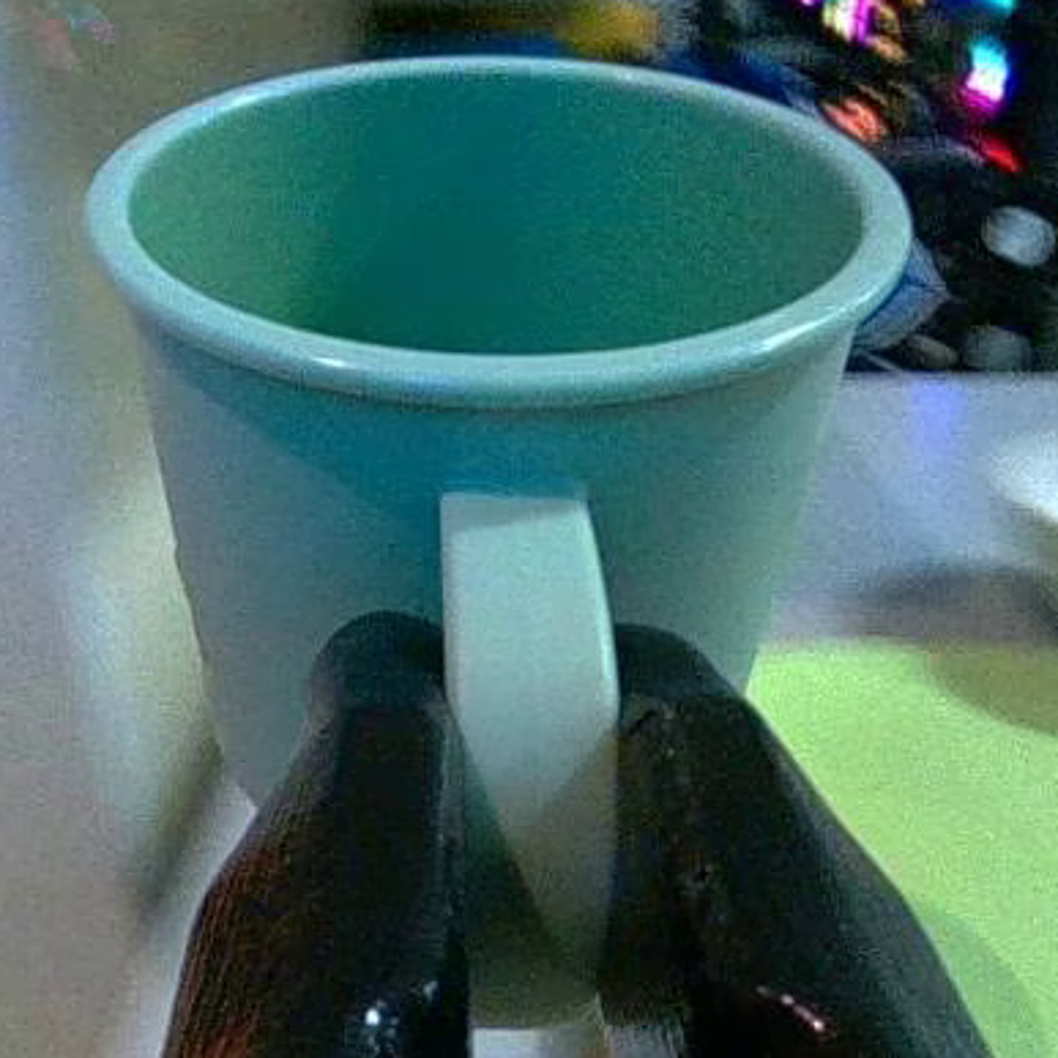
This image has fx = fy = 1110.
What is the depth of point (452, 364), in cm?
8.4
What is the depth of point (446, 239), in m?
0.16
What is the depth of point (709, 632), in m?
0.12
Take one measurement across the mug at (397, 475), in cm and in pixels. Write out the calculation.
Physical size ≈ 7.2 cm
Edges: (149, 381), (767, 617)
Apparent size = √((767 - 149)² + (617 - 381)²) = 662 px
